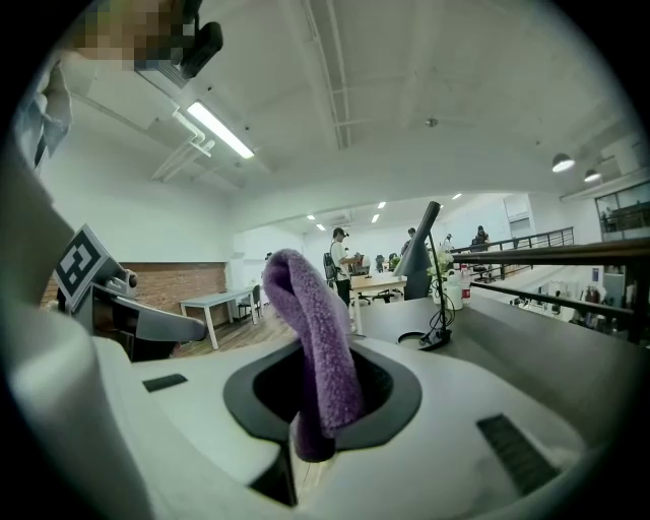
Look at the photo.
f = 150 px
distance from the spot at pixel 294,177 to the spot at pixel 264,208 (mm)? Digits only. 910
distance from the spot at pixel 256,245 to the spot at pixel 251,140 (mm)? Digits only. 2596
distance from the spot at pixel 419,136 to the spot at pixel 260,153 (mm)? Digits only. 3127
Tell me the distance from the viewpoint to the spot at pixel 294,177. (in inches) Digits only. 115.1
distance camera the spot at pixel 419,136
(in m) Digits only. 2.259
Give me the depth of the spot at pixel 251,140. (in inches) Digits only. 83.2
